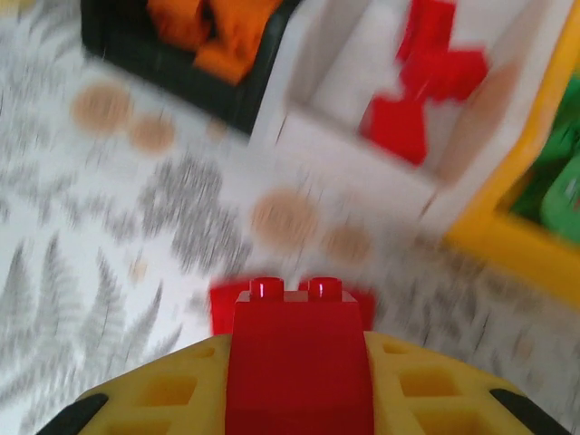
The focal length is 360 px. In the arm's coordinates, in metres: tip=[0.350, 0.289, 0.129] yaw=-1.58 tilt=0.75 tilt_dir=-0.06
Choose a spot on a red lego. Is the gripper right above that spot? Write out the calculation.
Red lego: pixel (299, 349)
Spot straight below the gripper: (297, 352)
Gap right in the picture ≈ -0.001 m
Gap up in the picture ≈ 0.001 m
Picture right, in the arm's axes = (cos(yaw), sin(yaw)) = (cos(-1.58), sin(-1.58)) = (-0.009, -1.000)
Picture up, in the arm's axes = (-sin(yaw), cos(yaw)) = (1.000, -0.009)
Move = gap right * picture right + gap up * picture up = -0.001 * (-0.009, -1.000) + 0.001 * (1.000, -0.009) = (0.001, 0.001) m
Target = tip + move = (0.350, 0.289) + (0.001, 0.001) = (0.351, 0.290) m
Length of the move = sqrt(0.001^2 + 0.001^2) = 0.001 m
Lined up (within 0.02 m)? 0.001 < 0.02, so yes
